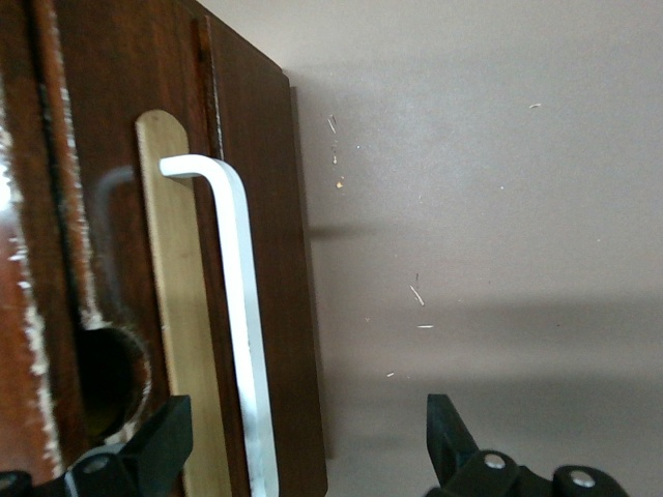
Are you pointing at the handle at (243,311) closely enough that the miss is under 20 mm? (yes/no)
No.
Where along the depth axis is the handle at (243,311), counting from the camera?
Approximately 164 mm.
